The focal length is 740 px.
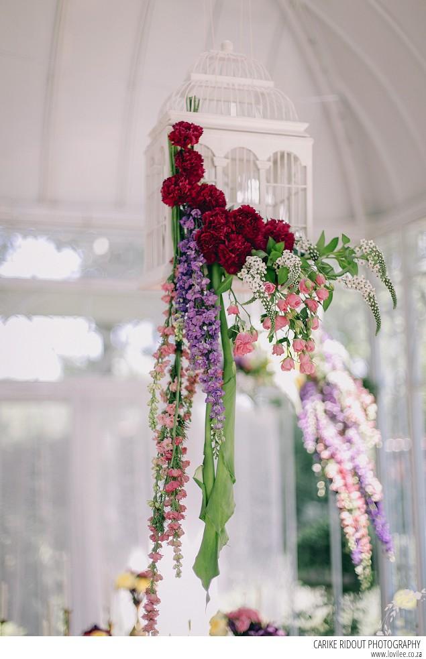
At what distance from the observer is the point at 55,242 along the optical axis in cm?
462

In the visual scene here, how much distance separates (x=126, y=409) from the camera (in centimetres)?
462

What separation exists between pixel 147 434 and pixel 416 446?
5.34 feet

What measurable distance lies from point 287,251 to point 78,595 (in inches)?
109

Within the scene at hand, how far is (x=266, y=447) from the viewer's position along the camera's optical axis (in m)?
4.99

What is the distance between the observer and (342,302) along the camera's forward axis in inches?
206

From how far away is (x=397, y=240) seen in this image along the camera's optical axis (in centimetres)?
460

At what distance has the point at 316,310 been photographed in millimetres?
2369

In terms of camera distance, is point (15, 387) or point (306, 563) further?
point (306, 563)

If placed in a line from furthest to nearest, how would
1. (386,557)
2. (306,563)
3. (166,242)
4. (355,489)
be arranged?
(306,563)
(386,557)
(355,489)
(166,242)

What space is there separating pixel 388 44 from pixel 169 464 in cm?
281

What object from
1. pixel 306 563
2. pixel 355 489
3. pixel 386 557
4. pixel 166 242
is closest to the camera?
pixel 166 242

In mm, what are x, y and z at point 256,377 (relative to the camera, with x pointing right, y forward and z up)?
(284, 4824, -310)

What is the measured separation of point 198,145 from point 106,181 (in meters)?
1.89

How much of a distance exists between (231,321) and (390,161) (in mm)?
1538

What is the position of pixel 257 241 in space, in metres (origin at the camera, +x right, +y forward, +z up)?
(0.15, 2.42, 0.29)

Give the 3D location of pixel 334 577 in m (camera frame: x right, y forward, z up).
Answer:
(0.83, 5.05, -1.69)

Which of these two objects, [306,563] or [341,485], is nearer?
[341,485]

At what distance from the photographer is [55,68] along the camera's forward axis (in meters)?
4.13

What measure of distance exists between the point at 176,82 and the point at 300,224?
203 centimetres

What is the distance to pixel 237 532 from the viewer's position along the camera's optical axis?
4.76 metres

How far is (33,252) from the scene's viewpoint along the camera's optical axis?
15.0 ft
